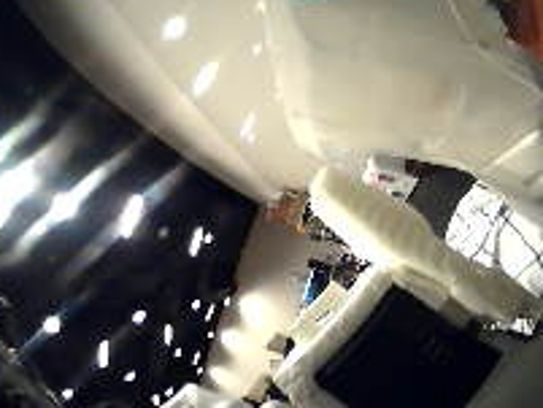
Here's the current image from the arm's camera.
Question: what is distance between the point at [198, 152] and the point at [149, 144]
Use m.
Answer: I'd say 0.93 m.

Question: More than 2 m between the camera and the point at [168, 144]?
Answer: Yes

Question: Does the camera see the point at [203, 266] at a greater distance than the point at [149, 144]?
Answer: Yes

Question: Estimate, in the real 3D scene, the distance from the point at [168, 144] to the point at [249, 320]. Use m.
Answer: 5.15 m or so.

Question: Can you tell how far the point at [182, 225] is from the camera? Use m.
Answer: Maybe 4.42 m.

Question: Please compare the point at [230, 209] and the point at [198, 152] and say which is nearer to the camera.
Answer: The point at [198, 152] sits closer.

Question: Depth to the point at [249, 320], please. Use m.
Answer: It's 5.83 m away.

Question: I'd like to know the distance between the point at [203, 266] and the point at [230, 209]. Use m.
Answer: Roughly 1.64 m in a straight line.

